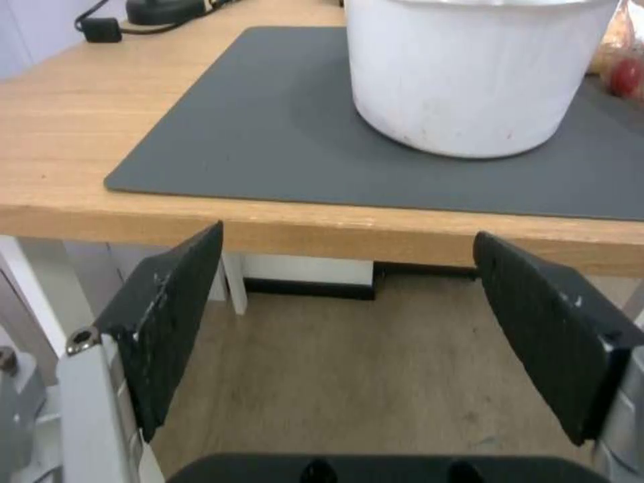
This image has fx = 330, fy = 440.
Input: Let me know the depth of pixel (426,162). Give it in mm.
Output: 265 mm.
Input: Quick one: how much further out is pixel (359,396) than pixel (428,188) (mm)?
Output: 726 mm.
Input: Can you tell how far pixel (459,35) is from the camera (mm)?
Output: 207 mm.
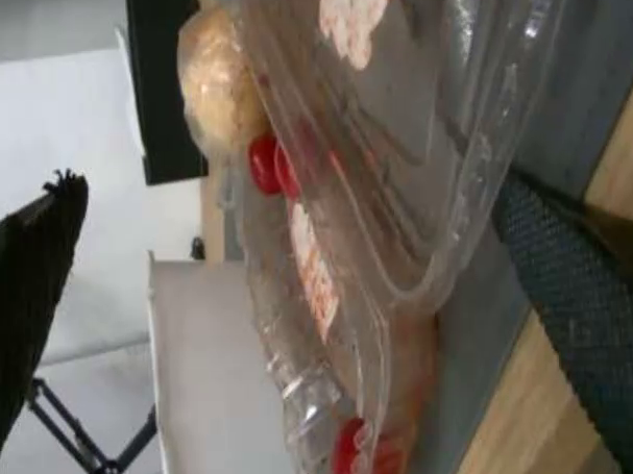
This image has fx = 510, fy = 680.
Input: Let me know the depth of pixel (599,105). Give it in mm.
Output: 106 mm.
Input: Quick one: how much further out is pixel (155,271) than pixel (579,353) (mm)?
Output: 247 mm.
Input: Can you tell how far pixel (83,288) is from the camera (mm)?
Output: 968 mm.
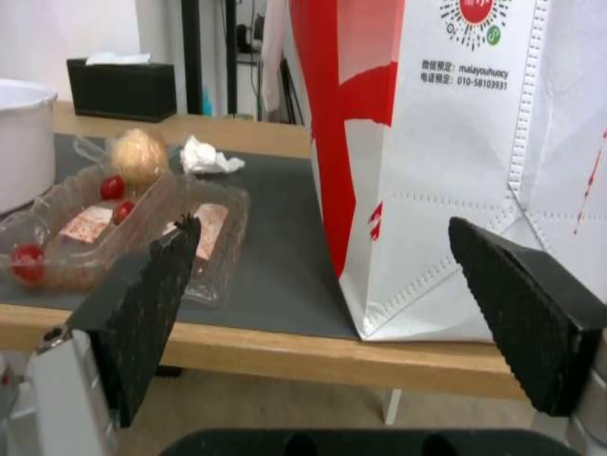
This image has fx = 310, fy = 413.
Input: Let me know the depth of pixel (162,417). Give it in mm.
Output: 1055 mm.
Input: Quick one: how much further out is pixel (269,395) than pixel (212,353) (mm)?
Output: 924 mm.
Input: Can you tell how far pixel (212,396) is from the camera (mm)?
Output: 1141 mm.
